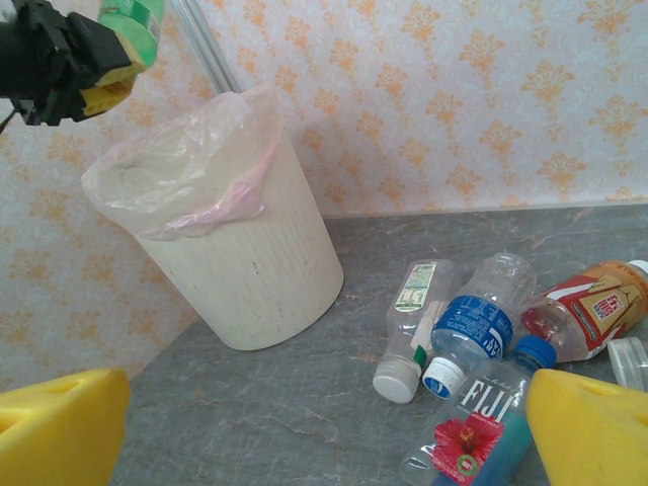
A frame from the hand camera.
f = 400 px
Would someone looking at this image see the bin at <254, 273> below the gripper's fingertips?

no

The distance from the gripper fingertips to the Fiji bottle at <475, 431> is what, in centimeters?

22.8 centimetres

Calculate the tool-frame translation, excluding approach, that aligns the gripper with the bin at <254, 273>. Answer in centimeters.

9.0 centimetres left and 17.6 centimetres down

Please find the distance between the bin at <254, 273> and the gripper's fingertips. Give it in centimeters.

39.9 centimetres

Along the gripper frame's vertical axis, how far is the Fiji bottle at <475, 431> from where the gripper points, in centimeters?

16.7 centimetres down

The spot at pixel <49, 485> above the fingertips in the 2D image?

no

